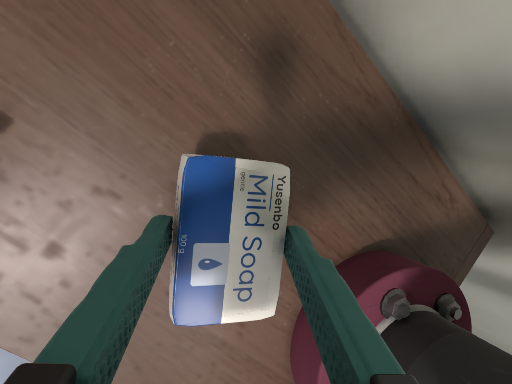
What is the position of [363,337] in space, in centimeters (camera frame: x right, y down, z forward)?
(3.3, 4.4, 8.6)

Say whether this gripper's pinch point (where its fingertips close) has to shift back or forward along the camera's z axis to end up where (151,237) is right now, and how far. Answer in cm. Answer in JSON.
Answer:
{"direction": "back", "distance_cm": 3.5}

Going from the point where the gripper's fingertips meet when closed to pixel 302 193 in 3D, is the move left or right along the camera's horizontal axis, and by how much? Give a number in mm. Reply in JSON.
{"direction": "right", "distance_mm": 55}

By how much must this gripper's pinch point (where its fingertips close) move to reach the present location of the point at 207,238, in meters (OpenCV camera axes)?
(-0.010, 0.000, -0.020)

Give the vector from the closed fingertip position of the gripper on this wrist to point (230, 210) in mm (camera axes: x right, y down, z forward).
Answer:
(2, -15, -18)

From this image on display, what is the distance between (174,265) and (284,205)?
6.7cm

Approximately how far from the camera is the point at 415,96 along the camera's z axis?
0.872ft

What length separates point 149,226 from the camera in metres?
0.142

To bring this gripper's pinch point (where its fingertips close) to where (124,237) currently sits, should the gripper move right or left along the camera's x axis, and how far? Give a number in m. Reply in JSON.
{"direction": "left", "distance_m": 0.075}

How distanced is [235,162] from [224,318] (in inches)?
3.36

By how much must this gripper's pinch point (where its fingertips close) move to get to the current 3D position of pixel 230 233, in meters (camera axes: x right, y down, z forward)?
(0.002, -0.002, -0.016)

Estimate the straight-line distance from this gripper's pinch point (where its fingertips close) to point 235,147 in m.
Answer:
0.077

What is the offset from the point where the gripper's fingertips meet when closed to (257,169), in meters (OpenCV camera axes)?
(0.016, -0.037, -0.014)

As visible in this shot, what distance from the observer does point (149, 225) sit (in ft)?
0.470

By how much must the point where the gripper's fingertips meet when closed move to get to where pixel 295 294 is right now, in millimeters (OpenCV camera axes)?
(50, 66, 82)

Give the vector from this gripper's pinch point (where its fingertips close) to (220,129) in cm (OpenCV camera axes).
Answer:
(-1.1, -7.1, 4.4)

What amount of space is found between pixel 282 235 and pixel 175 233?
5.9 cm

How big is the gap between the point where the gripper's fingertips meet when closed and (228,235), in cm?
1.7

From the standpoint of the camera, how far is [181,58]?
0.195 m

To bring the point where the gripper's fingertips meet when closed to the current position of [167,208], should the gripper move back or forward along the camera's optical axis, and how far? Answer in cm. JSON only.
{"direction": "forward", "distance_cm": 3.7}
